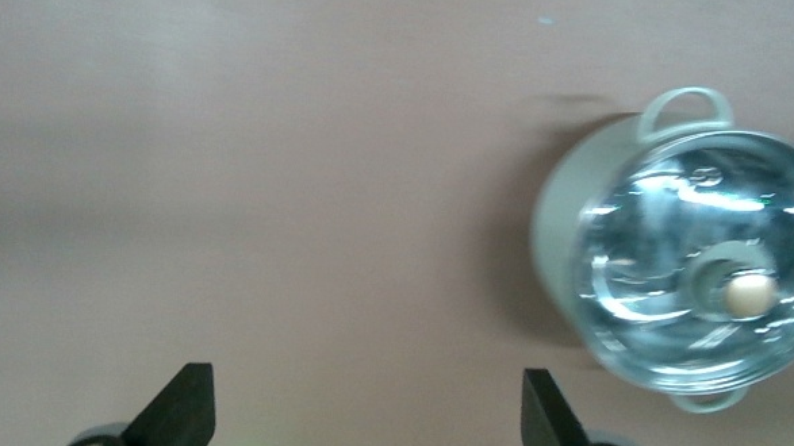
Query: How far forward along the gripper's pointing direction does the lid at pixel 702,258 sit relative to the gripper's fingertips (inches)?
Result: Looks like 9.8 in.
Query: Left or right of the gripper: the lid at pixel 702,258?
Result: Right for the lid at pixel 702,258.
